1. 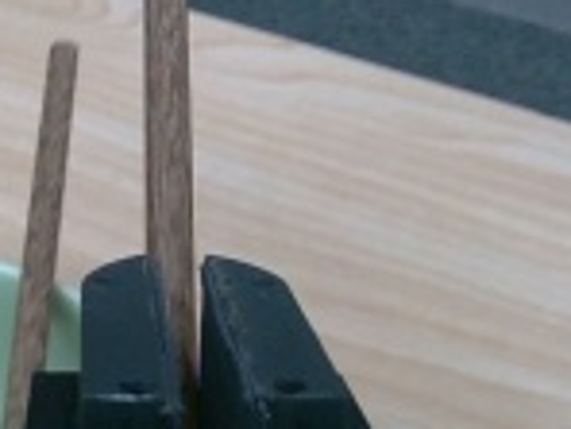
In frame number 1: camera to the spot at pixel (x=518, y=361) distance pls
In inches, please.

10

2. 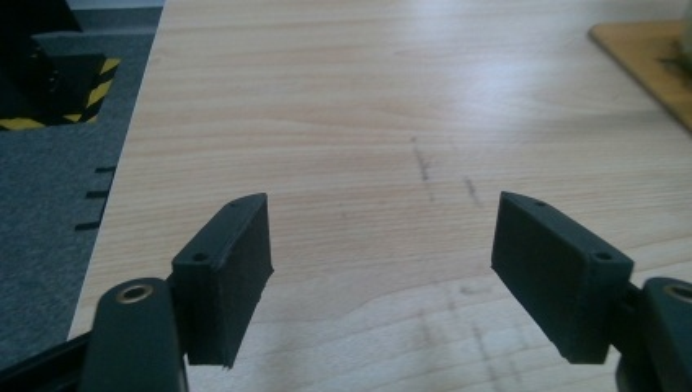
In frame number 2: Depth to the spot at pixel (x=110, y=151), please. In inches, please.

38

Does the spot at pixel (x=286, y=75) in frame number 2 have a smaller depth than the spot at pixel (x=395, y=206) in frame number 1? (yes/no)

Yes

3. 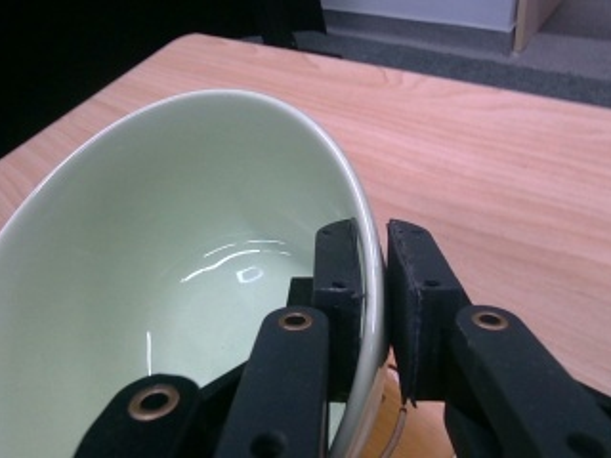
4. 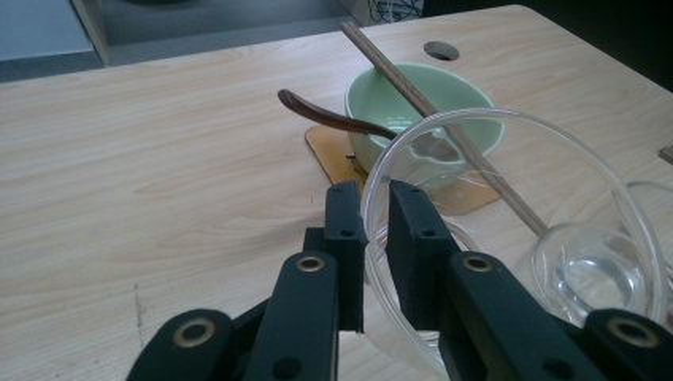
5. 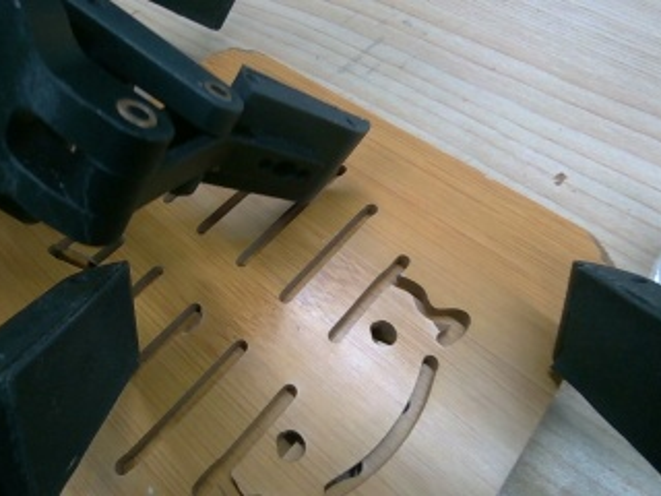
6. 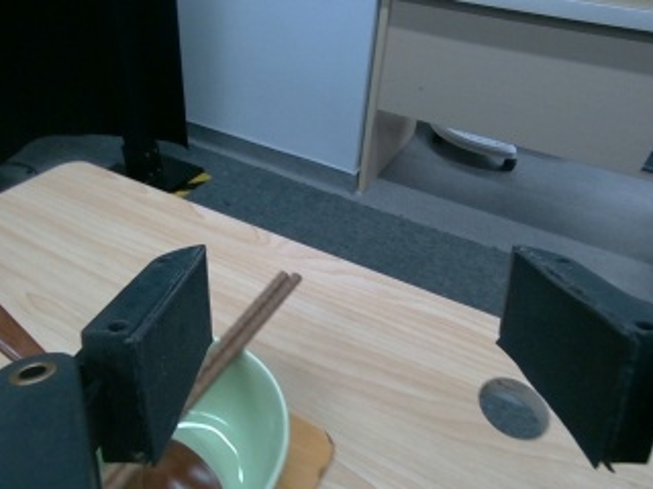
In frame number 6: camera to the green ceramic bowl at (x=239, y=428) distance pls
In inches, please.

11

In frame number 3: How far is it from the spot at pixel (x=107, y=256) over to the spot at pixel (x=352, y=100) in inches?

9

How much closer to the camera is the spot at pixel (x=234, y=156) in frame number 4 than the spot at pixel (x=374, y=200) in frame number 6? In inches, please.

51

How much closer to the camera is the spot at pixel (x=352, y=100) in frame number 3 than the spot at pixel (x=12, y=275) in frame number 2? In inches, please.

18

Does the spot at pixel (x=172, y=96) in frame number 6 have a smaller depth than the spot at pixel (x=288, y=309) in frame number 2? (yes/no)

No

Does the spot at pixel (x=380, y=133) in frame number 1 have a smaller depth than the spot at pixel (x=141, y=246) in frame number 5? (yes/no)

No

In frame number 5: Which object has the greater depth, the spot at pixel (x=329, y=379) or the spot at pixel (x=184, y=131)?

spot at pixel (x=329, y=379)

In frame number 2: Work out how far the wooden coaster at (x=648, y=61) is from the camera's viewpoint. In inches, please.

9

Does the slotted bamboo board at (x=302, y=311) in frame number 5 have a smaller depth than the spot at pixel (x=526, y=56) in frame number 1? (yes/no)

Yes

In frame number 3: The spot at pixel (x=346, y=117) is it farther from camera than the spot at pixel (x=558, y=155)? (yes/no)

Yes

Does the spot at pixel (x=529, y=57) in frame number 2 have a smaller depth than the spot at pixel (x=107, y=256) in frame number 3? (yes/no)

No

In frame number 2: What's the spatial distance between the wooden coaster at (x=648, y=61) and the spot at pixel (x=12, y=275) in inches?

43

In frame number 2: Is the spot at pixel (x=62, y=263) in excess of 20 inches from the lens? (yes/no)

Yes

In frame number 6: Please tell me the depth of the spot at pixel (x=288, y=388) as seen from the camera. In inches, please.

13

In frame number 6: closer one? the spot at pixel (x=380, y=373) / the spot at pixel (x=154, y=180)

spot at pixel (x=380, y=373)

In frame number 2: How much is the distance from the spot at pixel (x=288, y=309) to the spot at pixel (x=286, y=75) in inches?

6

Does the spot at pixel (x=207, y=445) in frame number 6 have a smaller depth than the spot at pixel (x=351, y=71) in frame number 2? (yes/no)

No

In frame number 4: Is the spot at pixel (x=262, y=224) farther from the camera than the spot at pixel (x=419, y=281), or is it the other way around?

spot at pixel (x=262, y=224)

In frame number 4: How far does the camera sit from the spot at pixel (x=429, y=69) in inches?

12

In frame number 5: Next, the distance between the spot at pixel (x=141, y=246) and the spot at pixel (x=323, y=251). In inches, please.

2

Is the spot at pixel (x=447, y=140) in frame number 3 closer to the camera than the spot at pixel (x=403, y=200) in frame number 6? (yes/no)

Yes

